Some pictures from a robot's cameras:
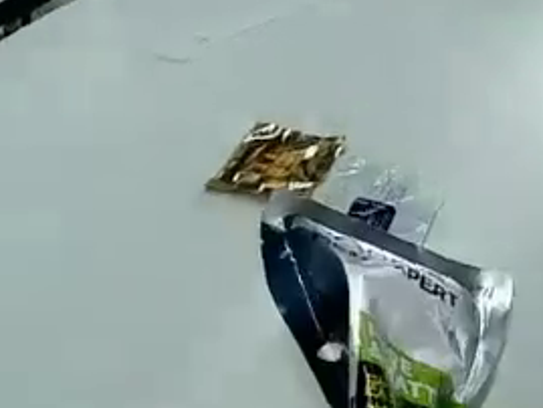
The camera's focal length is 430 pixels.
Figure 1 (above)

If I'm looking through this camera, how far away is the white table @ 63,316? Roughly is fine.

Along the camera's viewing axis, the white table @ 63,316 is 20 centimeters out.

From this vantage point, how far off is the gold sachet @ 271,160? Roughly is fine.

The gold sachet @ 271,160 sits 25 centimeters from the camera.

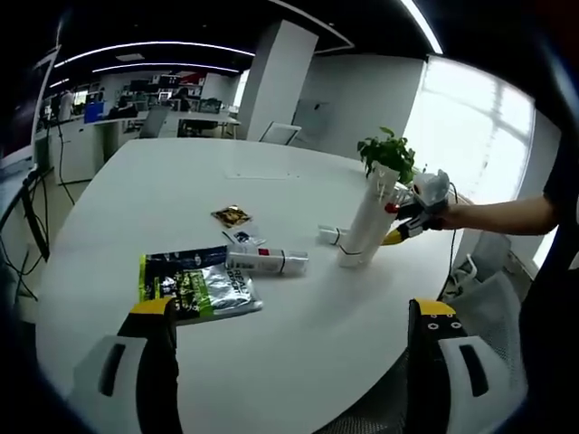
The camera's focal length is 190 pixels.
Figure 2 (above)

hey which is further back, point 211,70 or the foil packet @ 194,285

Between the foil packet @ 194,285 and point 211,70, the one that lies farther from the camera is point 211,70.

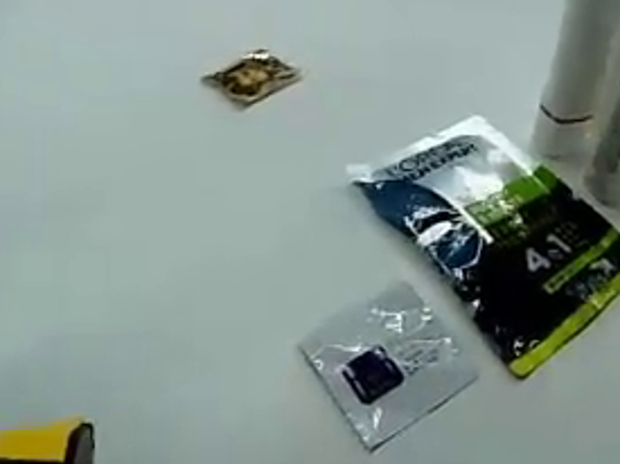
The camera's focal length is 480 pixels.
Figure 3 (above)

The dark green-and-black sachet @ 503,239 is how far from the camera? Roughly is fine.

From the lens, the dark green-and-black sachet @ 503,239 is about 25 centimeters away.

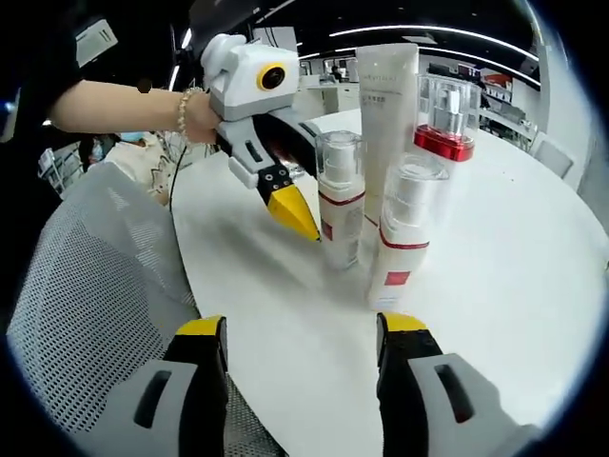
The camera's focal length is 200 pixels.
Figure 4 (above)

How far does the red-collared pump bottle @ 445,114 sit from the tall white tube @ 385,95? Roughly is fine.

The actual distance between the tall white tube @ 385,95 and the red-collared pump bottle @ 445,114 is close to 5 centimeters.

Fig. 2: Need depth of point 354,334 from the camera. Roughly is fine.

Relative to the camera, point 354,334 sits at a depth of 22 centimeters.

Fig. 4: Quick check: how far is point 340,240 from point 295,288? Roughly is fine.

In the real scene, point 340,240 and point 295,288 are separated by 6 centimeters, point to point.

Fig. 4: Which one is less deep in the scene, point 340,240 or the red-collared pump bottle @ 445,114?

Between point 340,240 and the red-collared pump bottle @ 445,114, the one that comes first in depth is the red-collared pump bottle @ 445,114.

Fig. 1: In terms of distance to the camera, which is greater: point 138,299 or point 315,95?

Of point 138,299 and point 315,95, the one sitting further away is point 315,95.

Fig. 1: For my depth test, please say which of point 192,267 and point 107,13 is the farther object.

Comparing point 192,267 with point 107,13, the object at greater depth is point 107,13.

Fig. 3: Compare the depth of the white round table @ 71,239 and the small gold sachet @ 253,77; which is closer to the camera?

Comparing the white round table @ 71,239 with the small gold sachet @ 253,77, the nearer to the camera is the white round table.

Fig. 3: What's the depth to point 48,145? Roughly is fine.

The distance from the camera to point 48,145 is 34 centimeters.

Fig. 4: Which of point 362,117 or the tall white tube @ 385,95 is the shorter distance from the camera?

Point 362,117 and the tall white tube @ 385,95 differ in depth, and the closer of them is the tall white tube @ 385,95.

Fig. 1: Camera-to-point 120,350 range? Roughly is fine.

The z-distance from the camera to point 120,350 is 18 centimeters.

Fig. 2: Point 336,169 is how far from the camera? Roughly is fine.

Point 336,169 sits 103 centimeters from the camera.

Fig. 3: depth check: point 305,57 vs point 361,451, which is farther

For point 305,57 versus point 361,451, the deeper object is point 305,57.

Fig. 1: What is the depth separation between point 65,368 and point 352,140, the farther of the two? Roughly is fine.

Relative to the camera, point 352,140 is deeper than point 65,368 by 9 centimeters.

